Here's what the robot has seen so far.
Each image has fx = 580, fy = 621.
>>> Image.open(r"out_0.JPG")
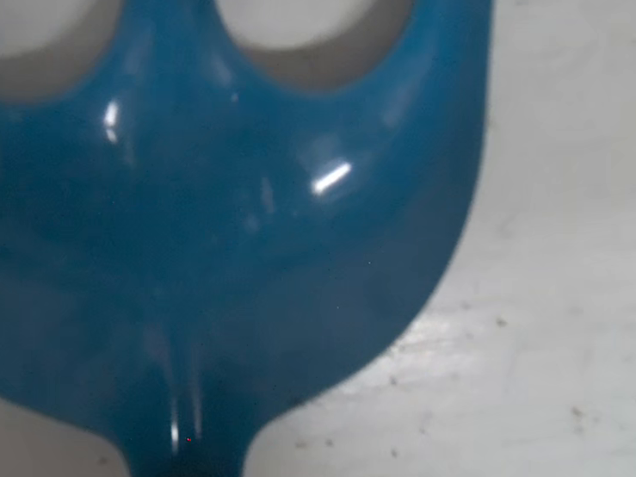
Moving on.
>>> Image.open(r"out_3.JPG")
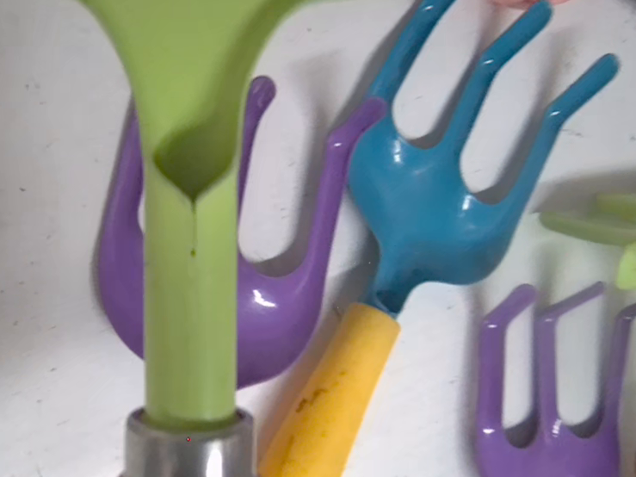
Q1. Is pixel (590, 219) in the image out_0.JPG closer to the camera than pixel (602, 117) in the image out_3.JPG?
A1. yes

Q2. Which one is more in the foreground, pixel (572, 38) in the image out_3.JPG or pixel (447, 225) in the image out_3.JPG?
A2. pixel (447, 225) in the image out_3.JPG

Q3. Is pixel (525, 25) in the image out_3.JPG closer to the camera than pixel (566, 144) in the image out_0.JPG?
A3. no

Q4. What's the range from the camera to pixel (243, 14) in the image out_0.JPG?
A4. 6.7 cm

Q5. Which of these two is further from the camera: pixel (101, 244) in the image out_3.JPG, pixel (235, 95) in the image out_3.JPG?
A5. pixel (101, 244) in the image out_3.JPG

